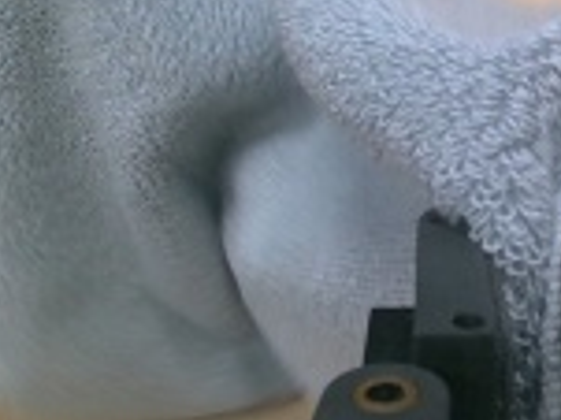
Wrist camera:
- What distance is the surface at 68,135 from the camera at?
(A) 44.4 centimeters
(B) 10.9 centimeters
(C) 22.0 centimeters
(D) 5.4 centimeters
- (C)
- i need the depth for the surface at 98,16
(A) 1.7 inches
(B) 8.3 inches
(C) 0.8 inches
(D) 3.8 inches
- (B)
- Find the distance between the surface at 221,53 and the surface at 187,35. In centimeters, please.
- 0.9 centimeters
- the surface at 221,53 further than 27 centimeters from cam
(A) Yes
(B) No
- (B)
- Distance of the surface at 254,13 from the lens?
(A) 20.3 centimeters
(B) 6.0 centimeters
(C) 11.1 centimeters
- (A)
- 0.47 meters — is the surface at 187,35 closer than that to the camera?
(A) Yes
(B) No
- (A)
